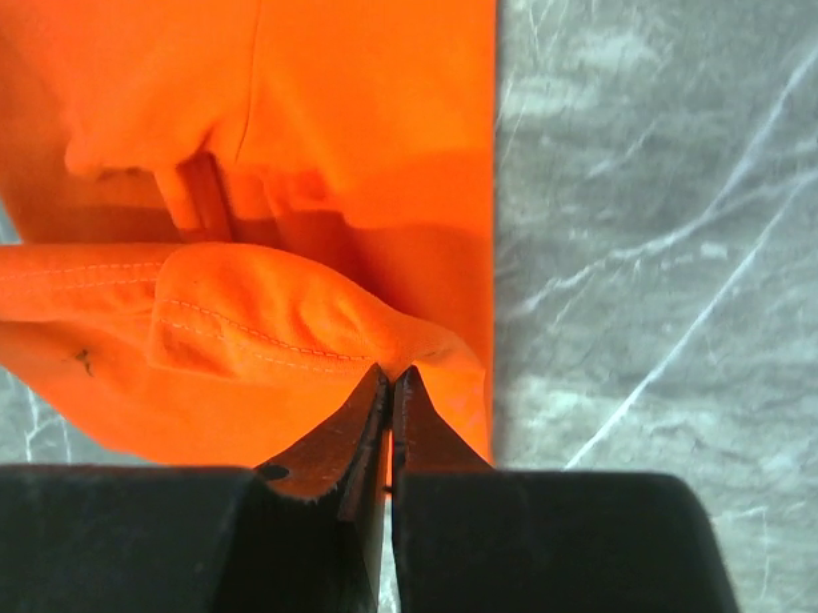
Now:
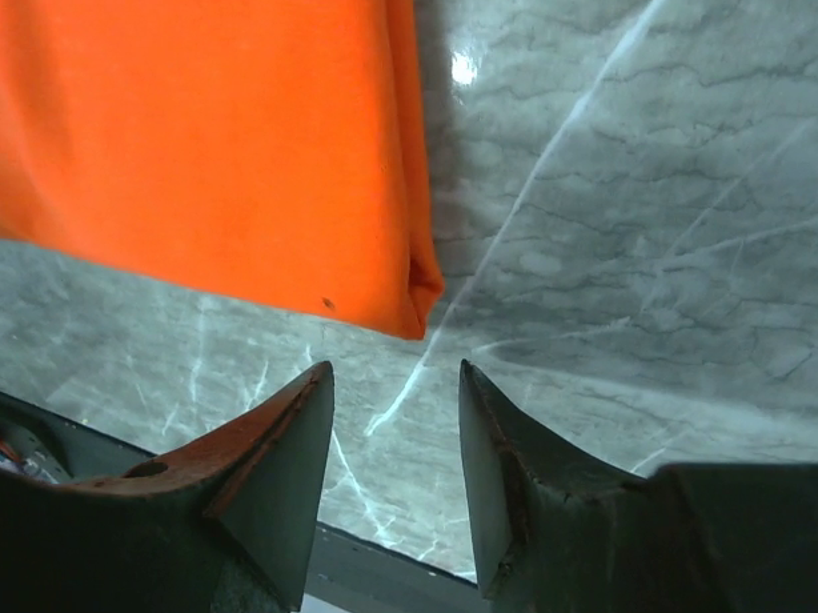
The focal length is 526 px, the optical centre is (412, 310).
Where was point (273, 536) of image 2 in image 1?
on the gripper
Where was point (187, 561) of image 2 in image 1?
on the gripper
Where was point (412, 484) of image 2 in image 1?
out of view
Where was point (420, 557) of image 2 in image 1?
out of view
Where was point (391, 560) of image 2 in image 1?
out of view
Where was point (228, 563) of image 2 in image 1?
on the gripper
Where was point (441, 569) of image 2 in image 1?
out of view
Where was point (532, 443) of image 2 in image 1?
on the gripper
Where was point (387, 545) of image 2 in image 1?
out of view
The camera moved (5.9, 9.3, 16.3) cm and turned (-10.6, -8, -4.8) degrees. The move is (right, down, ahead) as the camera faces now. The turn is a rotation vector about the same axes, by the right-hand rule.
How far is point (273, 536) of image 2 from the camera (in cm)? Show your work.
Match in image 1: it moves with the camera, so can't triangulate
Depth ~ 8.9 cm
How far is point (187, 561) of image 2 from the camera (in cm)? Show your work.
Match in image 1: it moves with the camera, so can't triangulate
Depth ~ 5.8 cm
